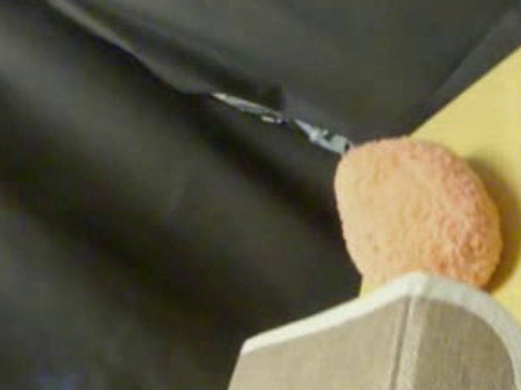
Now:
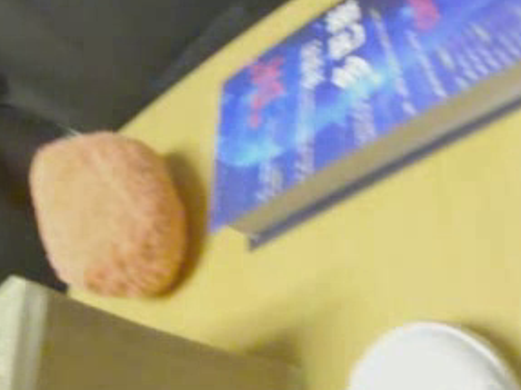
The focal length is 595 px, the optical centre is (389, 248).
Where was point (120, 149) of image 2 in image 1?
[430, 152]
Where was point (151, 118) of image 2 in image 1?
[441, 124]
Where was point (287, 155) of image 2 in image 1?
out of view
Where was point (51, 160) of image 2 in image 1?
[358, 164]
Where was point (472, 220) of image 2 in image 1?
out of view
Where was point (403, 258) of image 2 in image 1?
out of view
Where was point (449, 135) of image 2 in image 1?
out of view
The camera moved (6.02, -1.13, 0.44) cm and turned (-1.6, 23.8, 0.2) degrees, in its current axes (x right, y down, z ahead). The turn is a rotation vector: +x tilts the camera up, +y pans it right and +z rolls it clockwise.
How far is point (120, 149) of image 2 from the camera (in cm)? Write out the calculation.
Same point in image 1: (430, 152)
Lens distortion: too large to triangulate
Depth ≈ 44.7 cm
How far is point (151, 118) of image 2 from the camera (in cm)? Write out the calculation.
Same point in image 1: (441, 124)
Lens distortion: too large to triangulate
Depth ≈ 63.6 cm
